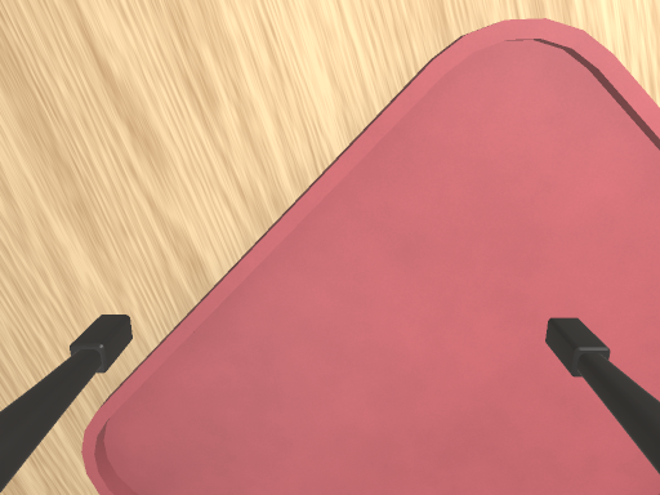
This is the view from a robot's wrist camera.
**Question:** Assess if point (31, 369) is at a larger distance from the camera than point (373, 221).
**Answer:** yes

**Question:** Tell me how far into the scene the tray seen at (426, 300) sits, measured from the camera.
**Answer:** 229 millimeters

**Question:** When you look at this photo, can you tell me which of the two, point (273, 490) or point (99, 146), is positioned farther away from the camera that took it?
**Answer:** point (273, 490)

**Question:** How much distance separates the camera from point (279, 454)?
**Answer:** 263 millimeters

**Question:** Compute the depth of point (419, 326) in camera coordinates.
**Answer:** 233 millimeters

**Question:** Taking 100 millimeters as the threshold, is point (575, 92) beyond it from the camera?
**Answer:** yes

